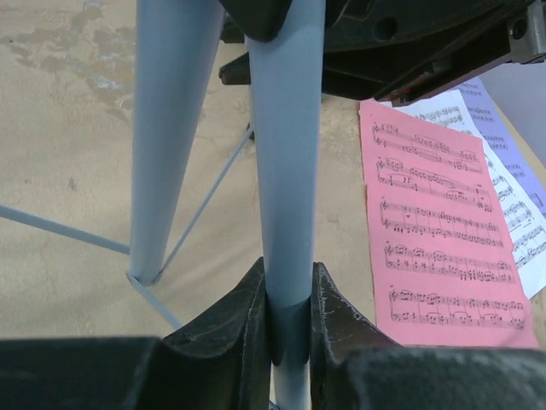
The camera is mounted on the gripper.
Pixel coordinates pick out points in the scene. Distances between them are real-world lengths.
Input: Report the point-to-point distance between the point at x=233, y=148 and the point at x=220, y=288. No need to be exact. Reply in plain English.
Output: The segment joining the point at x=233, y=148 and the point at x=220, y=288 has a length of 14 cm.
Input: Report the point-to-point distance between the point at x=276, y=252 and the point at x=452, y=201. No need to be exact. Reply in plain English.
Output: The segment joining the point at x=276, y=252 and the point at x=452, y=201 has a length of 41 cm.
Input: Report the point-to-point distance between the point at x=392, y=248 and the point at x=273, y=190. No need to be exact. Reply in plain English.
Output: The segment joining the point at x=392, y=248 and the point at x=273, y=190 has a length of 33 cm.
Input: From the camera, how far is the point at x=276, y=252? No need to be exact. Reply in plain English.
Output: The photo places the point at x=276, y=252 at a depth of 9 cm.
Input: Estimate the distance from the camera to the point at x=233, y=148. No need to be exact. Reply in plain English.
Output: From the viewpoint of this photo, the point at x=233, y=148 is 37 cm away.
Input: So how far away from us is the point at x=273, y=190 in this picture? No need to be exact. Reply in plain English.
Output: The camera is separated from the point at x=273, y=190 by 8 cm.
